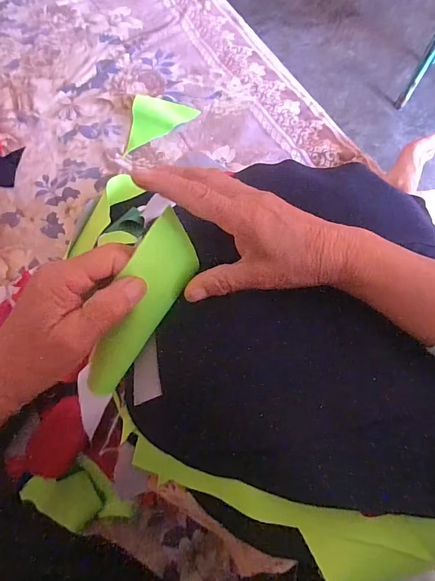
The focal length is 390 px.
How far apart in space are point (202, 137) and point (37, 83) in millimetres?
413

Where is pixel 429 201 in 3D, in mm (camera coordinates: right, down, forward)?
(436, -185, 772)

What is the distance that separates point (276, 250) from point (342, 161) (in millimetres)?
615

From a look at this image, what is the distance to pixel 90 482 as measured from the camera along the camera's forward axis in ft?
1.749

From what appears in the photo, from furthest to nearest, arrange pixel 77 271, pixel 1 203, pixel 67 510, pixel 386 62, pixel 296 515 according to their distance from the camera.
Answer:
pixel 386 62 → pixel 1 203 → pixel 67 510 → pixel 296 515 → pixel 77 271

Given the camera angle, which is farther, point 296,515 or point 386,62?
point 386,62

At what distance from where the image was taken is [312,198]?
40.0 cm

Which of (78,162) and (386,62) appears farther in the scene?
(386,62)

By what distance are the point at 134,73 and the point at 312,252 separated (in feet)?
2.685

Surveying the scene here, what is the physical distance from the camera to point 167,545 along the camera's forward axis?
1.768 feet

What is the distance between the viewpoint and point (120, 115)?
2.699 feet

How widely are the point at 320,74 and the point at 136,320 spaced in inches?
71.17

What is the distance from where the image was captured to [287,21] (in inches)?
70.62

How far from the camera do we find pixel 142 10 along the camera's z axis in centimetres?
95.4

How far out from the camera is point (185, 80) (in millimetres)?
863

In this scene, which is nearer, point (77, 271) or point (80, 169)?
point (77, 271)

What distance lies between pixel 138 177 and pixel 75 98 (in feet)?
2.431

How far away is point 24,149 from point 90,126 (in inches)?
5.51

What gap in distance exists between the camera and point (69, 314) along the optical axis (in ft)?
0.778

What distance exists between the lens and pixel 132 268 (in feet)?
0.843

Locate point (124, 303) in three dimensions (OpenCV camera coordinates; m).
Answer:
(-0.058, 0.006, 0.244)

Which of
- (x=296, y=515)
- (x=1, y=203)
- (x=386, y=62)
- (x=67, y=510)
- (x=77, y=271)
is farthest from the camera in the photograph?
(x=386, y=62)

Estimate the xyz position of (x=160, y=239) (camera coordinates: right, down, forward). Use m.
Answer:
(-0.040, -0.037, 0.270)
